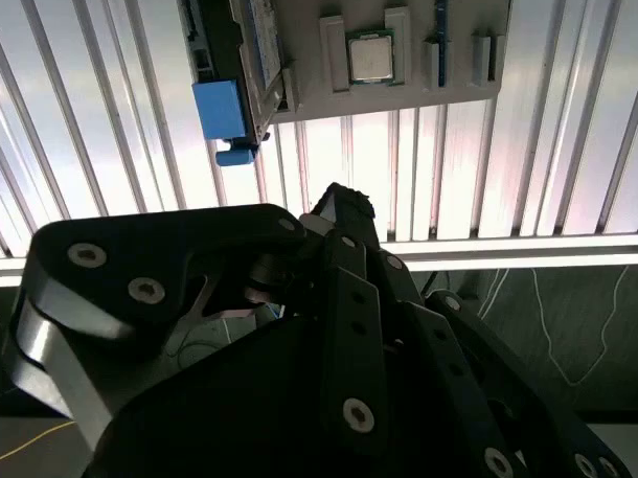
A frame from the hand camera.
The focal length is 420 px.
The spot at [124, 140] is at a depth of 371 mm.
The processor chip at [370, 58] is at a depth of 309 mm.
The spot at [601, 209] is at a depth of 389 mm.
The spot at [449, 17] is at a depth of 279 mm.
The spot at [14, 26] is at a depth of 322 mm.
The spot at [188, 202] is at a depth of 397 mm.
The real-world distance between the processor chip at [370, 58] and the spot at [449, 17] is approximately 60 mm.
